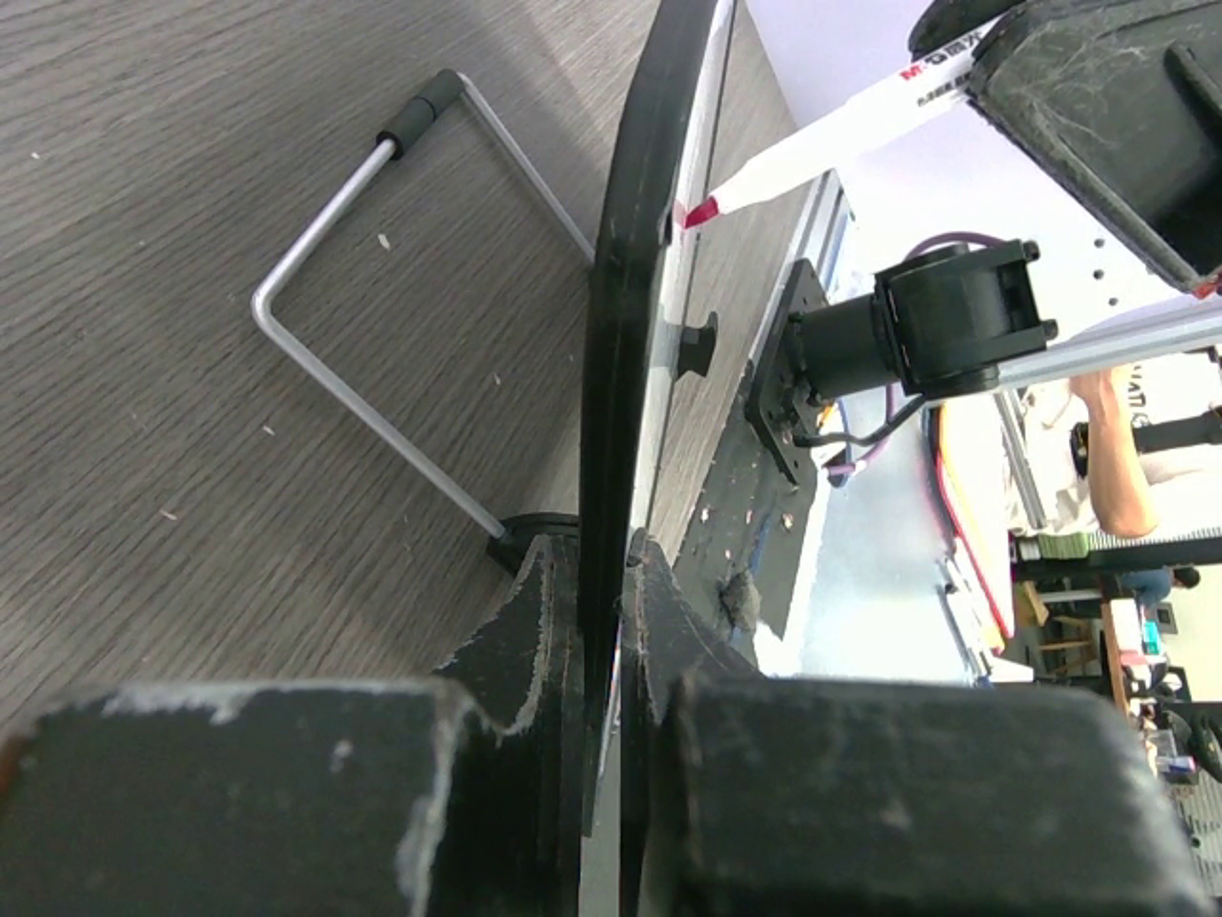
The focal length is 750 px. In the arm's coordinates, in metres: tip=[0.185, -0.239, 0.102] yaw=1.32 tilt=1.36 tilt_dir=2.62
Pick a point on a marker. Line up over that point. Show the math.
Marker: pixel (919, 94)
Going straight down, the gripper lands at: (329, 606)
Error right in the picture: about -0.001 m
Error up in the picture: about 0.071 m
Picture right, in the arm's axes = (cos(yaw), sin(yaw)) = (cos(1.32), sin(1.32)) = (0.248, 0.969)
Picture up, in the arm's axes = (-sin(yaw), cos(yaw)) = (-0.969, 0.248)
Move = error right * picture right + error up * picture up = -0.001 * (0.248, 0.969) + 0.071 * (-0.969, 0.248) = (-0.069, 0.017) m
New position = tip + move = (0.185, -0.239) + (-0.069, 0.017) = (0.116, -0.222) m
Length of the move = sqrt((-0.069)^2 + 0.017^2) = 0.071 m
Lined up already (within 0.02 m)? 0.071 >= 0.02, so no
